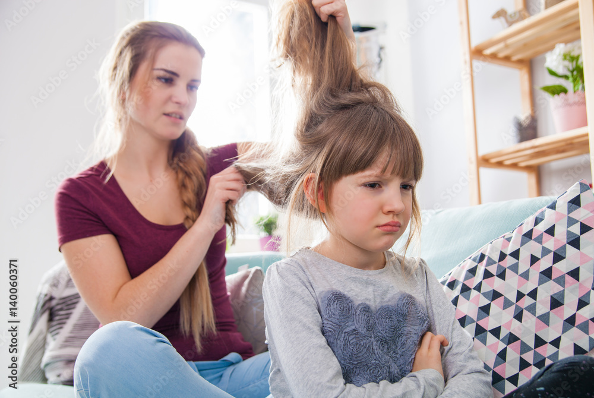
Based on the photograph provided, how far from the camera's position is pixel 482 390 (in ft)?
2.11

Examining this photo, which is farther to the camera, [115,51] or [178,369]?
[115,51]

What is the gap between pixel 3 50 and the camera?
207 centimetres

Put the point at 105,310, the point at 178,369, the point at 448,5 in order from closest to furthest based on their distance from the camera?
the point at 178,369 < the point at 105,310 < the point at 448,5

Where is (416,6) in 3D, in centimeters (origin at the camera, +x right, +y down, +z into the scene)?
(75, -121, 276)

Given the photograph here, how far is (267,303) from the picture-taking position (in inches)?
27.4

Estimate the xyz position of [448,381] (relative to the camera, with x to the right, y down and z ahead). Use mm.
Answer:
(225, 271, 651)

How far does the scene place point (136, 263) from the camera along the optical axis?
41.7 inches

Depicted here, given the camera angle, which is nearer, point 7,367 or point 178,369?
point 178,369

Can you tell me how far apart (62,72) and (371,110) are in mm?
2005

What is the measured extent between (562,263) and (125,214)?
3.09ft

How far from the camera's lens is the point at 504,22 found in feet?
6.67

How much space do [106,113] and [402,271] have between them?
90cm

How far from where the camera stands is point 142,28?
1.13m

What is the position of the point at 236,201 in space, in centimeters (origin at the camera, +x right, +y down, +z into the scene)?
(-15, 1, 106)

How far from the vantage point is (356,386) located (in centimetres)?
61

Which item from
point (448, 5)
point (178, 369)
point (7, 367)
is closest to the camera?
point (178, 369)

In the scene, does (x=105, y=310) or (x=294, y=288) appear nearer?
(x=294, y=288)

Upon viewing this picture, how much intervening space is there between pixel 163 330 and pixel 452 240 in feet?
2.39

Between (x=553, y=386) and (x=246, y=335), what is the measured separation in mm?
929

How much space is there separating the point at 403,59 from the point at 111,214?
2.34 m

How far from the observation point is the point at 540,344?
28.6 inches

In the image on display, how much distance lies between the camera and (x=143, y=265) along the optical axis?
41.9 inches
